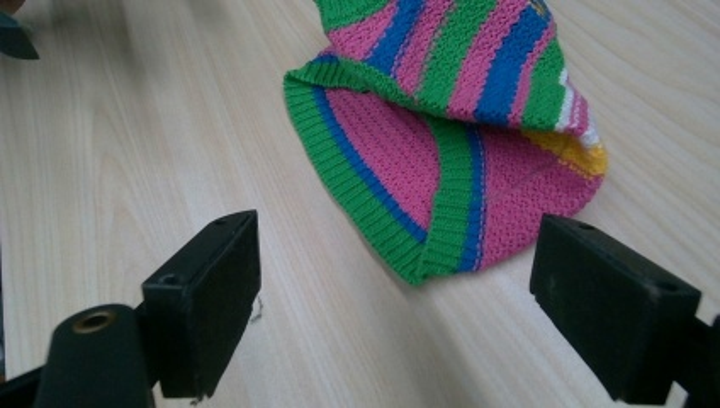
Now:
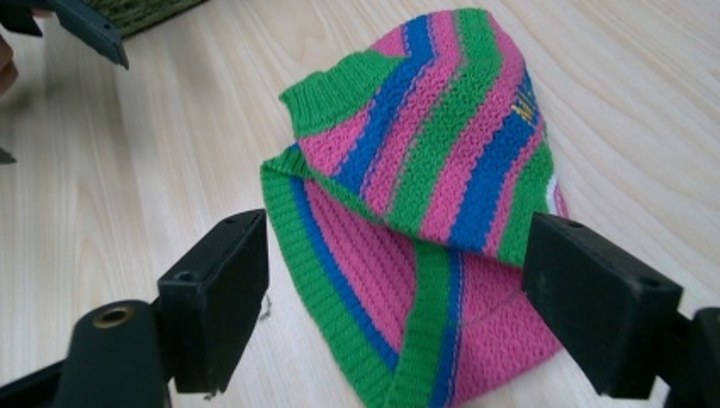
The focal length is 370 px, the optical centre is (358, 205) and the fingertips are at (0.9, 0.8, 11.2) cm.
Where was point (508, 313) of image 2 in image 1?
[529, 187]
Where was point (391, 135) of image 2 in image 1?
[418, 25]
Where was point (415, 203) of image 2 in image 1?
[441, 85]
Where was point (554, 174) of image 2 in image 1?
[565, 67]
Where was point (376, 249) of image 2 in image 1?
[399, 143]
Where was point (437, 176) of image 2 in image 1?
[460, 64]
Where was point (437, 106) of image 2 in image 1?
out of view
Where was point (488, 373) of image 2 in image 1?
[513, 235]
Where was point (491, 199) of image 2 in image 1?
[511, 82]
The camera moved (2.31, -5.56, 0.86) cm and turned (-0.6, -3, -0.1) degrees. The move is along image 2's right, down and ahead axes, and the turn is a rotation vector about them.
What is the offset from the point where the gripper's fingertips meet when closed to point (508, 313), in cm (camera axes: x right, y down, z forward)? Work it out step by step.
Match in image 1: (529, 187)
Lens distortion: small
Without the rotation = (529, 187) rotated by (0.6, 3, 0.1) degrees = (553, 183)
Disparity in y = 183 − 313 = -130 px
Pixels from centre = 183 − 205 = -22 px
Depth = (focal length × move down − pixels from centre × move ahead) ÷ disparity = (370 × (-5.56) − (-22) × 0.86) ÷ (-130) = (-2057.2 − (-18.92)) ÷ (-130) = -2038.28 ÷ (-130) = 15.7 cm
Right of the camera = (x − centre x) × depth ÷ focal length = (508 − 358) × 15.7 ÷ 370 = 6.4 cm
Down from the camera = (y − centre y) × depth ÷ focal length = (313 − 205) × 15.7 ÷ 370 = 4.6 cm
Offset = (right, down, depth) − fingertips = (6.4, 4.6, 15.7) − (0.9, 0.8, 11.2) = (5.5, 3.8, 4.5) cm
Is that point where the fingertips would close? no
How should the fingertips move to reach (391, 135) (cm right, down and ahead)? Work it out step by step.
Match in image 1: (418, 25)
Lens distortion: small
Without the rotation = (418, 25) rotated by (0.6, 3, 0.1) degrees = (439, 18)
Disparity in y = 18 − 135 = -117 px
Pixels from centre = 18 − 205 = -187 px
Depth = (focal length × move down − pixels from centre × move ahead) ÷ disparity = (370 × (-5.56) − (-187) × 0.86) ÷ (-117) = (-2057.2 − (-160.82)) ÷ (-117) = -1896.38 ÷ (-117) = 16.2 cm
Right of the camera = (x − centre x) × depth ÷ focal length = (391 − 358) × 16.2 ÷ 370 = 1.4 cm
Down from the camera = (y − centre y) × depth ÷ focal length = (135 − 205) × 16.2 ÷ 370 = -3.1 cm
Offset = (right, down, depth) − fingertips = (1.4, -3.1, 16.2) − (0.9, 0.8, 11.2) = (0.5, -3.9, 5.0) cm
Is that point where the fingertips would close? no
